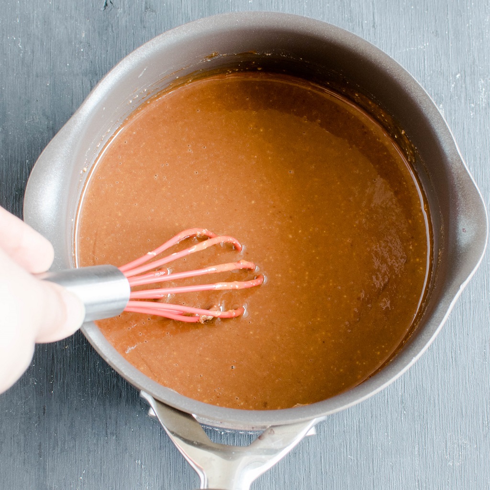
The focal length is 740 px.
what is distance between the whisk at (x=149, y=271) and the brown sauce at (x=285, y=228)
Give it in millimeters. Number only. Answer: 65
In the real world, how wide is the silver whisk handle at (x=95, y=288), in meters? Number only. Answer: 0.022
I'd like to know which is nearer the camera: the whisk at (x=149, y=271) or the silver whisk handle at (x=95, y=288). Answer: silver whisk handle
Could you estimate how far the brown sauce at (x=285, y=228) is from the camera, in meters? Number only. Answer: 0.338
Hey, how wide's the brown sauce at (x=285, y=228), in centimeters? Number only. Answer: 15.7
